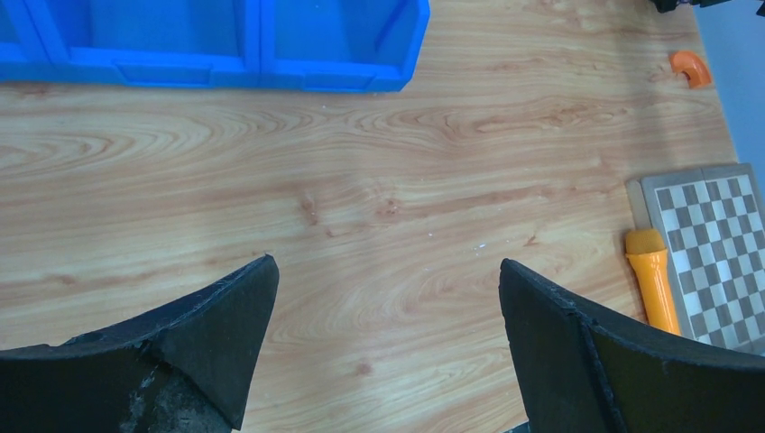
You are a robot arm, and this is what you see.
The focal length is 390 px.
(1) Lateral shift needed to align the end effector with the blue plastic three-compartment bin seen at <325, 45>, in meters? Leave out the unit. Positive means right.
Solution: -0.072
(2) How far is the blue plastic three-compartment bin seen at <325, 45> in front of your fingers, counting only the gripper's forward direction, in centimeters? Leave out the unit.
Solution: 34.6
